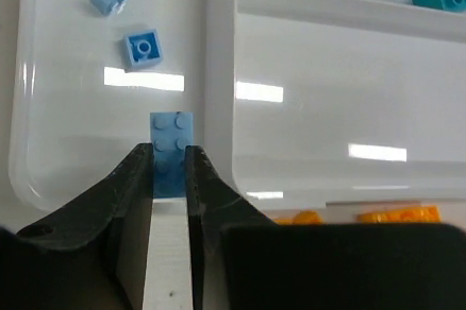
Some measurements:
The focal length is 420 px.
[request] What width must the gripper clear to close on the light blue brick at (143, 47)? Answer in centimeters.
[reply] The real width of the light blue brick at (143, 47) is roughly 1.7 centimeters.
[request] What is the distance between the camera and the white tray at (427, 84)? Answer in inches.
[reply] From where the picture was taken, the white tray at (427, 84) is about 10.3 inches away.
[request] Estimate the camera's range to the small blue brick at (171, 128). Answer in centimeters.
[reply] The depth of the small blue brick at (171, 128) is 15.4 centimeters.
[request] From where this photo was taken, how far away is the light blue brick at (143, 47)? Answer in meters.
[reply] The light blue brick at (143, 47) lies at roughly 0.207 meters from the camera.
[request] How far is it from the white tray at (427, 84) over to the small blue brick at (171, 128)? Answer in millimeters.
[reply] The Euclidean distance from the white tray at (427, 84) to the small blue brick at (171, 128) measures 192 millimeters.
